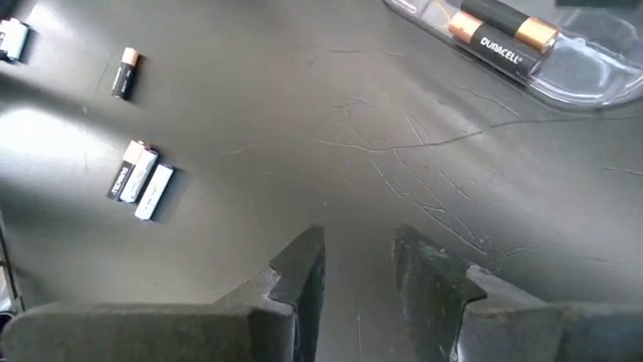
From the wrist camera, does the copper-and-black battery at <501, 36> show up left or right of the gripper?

right

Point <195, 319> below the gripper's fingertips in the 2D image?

yes

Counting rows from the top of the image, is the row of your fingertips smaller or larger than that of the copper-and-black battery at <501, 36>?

larger

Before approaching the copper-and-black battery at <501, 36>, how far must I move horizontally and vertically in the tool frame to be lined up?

0.069 m to the right / 0.066 m up

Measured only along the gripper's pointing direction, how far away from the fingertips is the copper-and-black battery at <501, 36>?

around 0.062 m

